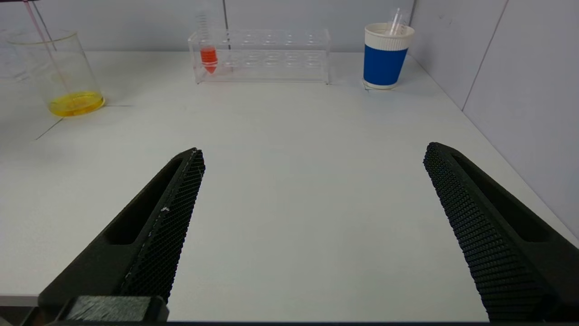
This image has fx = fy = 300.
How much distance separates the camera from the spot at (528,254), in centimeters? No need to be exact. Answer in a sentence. The estimated depth of the spot at (528,254) from the camera is 7 centimeters.
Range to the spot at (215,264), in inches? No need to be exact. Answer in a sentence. The spot at (215,264) lies at roughly 10 inches from the camera.
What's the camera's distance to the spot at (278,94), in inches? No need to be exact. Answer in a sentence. The depth of the spot at (278,94) is 19 inches.
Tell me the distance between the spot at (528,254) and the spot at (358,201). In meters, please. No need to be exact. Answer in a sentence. The vector from the spot at (528,254) to the spot at (358,201) has a length of 0.23 meters.
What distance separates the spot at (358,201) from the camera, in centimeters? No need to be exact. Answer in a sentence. The camera sees the spot at (358,201) at a depth of 30 centimeters.
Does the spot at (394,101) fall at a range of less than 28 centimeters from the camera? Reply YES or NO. NO
